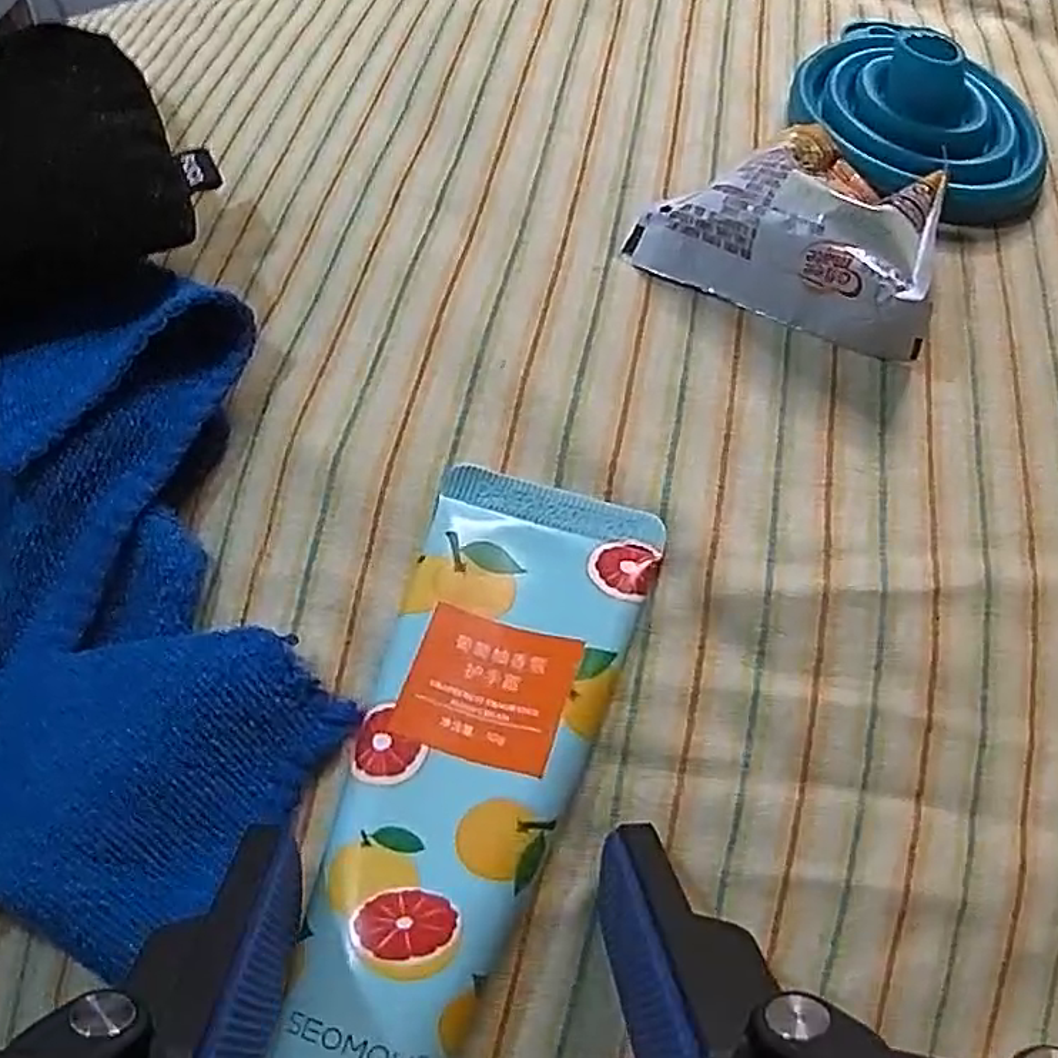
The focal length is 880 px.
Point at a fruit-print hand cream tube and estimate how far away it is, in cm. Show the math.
Location: (485, 773)
Endpoints: (335, 802), (540, 872)
Apparent span = sqrt((540 - 335)^2 + (872 - 802)^2) = 217 px
True span ≈ 3.0 cm
Depth = focal length * true span / apparent span = 880 * 3.0 / 217 = 12.2 cm
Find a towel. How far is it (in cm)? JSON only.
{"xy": [57, 630], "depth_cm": 14.1}
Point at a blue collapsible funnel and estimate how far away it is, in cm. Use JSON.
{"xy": [914, 104], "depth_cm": 14.6}
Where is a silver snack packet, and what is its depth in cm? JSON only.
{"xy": [802, 260], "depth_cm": 13.6}
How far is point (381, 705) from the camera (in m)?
0.13
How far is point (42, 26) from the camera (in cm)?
20.4
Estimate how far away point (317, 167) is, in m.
0.19
